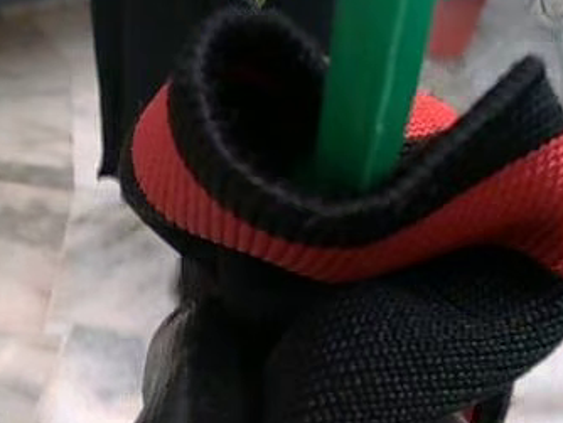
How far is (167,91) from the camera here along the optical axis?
62 millimetres

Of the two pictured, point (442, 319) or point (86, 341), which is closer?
point (442, 319)

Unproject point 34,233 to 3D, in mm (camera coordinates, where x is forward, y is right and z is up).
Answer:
(1135, -420, -37)

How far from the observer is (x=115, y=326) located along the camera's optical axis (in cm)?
100.1

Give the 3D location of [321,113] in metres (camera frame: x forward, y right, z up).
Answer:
(0.059, 0.003, 0.008)

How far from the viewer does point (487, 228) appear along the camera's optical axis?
0.195ft

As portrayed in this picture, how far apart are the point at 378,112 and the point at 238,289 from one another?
0.02 meters

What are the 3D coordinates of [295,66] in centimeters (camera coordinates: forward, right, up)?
(6.3, 0.1, 1.3)

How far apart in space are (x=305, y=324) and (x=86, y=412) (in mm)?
909

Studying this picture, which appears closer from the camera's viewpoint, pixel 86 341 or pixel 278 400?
pixel 278 400

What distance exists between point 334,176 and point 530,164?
0.02 m

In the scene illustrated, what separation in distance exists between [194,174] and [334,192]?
0.01m

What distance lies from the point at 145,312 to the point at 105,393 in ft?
0.50

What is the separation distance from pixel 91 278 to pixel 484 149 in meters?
1.07

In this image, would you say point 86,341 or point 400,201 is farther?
point 86,341

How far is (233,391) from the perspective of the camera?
2.50 inches

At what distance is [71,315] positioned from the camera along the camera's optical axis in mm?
1009

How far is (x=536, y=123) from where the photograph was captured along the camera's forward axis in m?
0.06

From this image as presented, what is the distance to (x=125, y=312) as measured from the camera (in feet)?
3.35

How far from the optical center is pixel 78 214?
3.855ft

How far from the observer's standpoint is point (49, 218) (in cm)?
116.5
